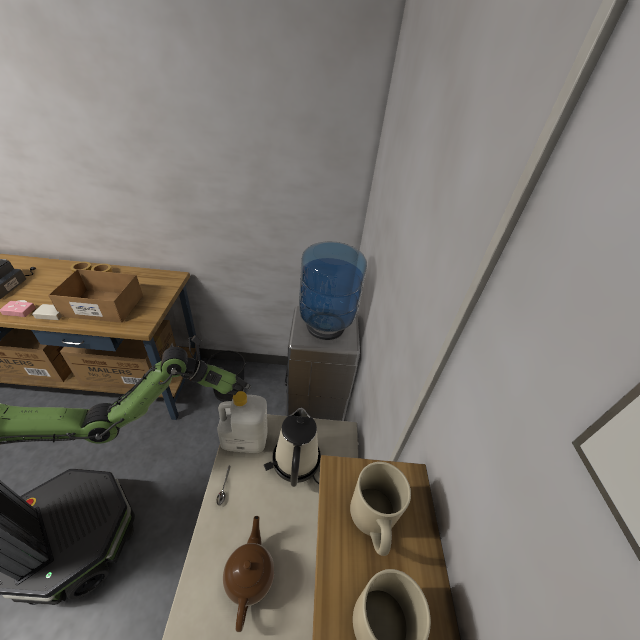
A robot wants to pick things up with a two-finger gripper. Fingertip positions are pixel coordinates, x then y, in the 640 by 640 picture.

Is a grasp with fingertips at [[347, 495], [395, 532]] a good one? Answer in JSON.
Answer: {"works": true}

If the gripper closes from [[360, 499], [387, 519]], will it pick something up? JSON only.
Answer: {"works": false, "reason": "too_narrow"}

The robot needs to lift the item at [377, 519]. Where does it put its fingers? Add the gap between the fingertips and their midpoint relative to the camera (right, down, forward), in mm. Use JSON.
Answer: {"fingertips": [[350, 487], [404, 521]], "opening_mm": 90, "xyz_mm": [86, 280, 505]}

